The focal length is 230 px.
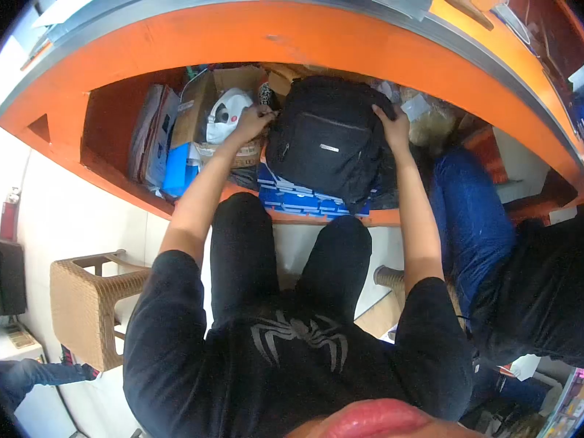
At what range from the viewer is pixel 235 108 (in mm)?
563

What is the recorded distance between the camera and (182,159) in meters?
0.61

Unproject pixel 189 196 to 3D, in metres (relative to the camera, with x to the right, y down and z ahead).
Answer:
(-0.170, -0.038, 0.344)

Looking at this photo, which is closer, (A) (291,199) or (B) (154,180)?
(B) (154,180)

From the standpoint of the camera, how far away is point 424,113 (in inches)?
29.81

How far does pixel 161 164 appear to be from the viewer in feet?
1.98

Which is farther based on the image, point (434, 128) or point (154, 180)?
point (434, 128)

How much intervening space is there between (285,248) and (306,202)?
29.3 cm

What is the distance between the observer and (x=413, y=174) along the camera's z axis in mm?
380

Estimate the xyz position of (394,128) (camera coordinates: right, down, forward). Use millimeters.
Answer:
(209, -186, 398)

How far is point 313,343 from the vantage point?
0.26 meters

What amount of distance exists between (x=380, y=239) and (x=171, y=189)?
87.2 centimetres

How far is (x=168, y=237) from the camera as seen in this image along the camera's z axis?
1.009 ft

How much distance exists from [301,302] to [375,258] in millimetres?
531

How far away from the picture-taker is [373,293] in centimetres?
92.4

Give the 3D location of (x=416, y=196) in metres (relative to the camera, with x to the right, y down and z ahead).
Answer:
(0.231, -0.043, 0.370)

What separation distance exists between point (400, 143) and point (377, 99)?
11.8 cm

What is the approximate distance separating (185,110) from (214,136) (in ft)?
0.49

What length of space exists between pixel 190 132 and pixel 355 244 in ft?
2.06

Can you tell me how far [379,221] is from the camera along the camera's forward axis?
79.3cm
